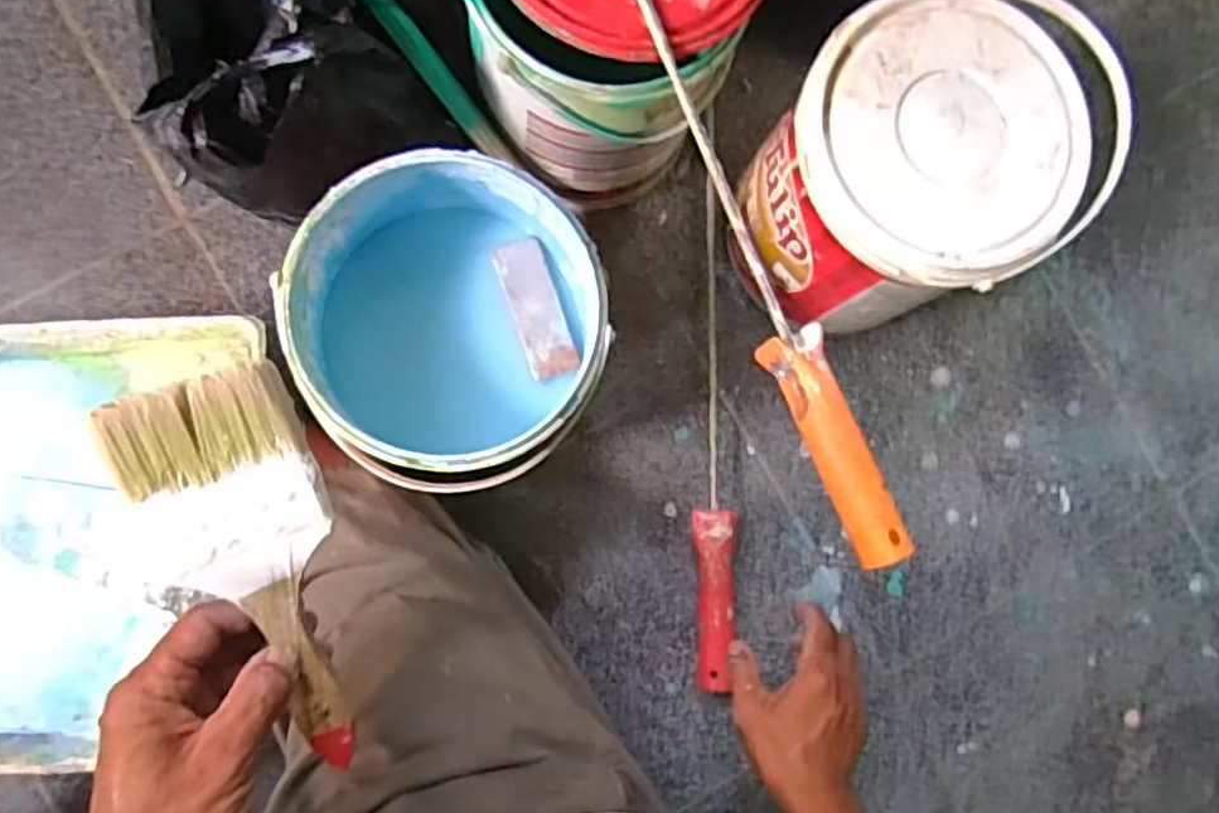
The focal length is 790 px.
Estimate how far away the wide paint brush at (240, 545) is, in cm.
33.2
